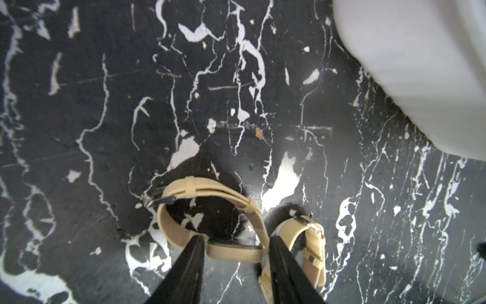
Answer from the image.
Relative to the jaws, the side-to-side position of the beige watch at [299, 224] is four centimetres right.
